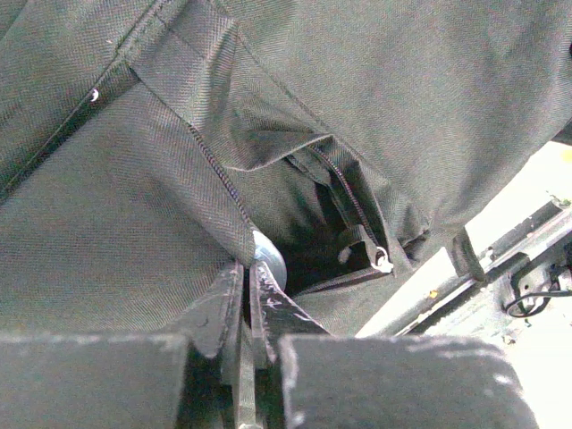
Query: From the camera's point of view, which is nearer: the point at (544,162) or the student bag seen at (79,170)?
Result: the student bag seen at (79,170)
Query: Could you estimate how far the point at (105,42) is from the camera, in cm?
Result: 14.6 cm
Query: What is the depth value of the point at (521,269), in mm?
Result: 445 mm
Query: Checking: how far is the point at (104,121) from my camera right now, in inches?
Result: 5.8 in
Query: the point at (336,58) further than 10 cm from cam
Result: yes
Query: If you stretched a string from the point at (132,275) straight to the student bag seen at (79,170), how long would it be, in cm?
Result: 4.9 cm
